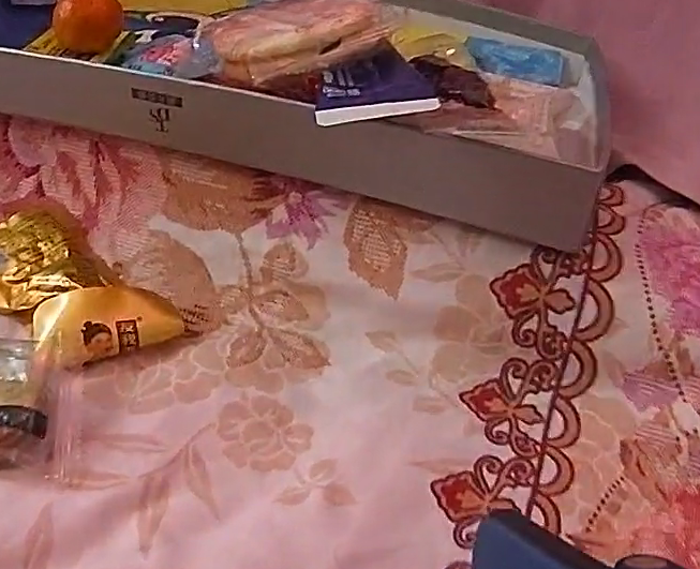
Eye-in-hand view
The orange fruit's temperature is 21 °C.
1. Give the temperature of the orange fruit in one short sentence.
The orange fruit is at 21 °C.
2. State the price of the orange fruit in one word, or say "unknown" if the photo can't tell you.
Unknown
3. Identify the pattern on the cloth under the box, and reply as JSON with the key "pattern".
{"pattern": "floral"}
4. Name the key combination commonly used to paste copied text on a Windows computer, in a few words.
Ctrl + V
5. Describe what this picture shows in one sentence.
A long grey box full of packaged items and an orange fruit sits on a pink floral cloth, with shiny gold packets lying in front of it.
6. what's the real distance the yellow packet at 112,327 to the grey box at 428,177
around 13.9 centimetres
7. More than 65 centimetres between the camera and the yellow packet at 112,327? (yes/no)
no
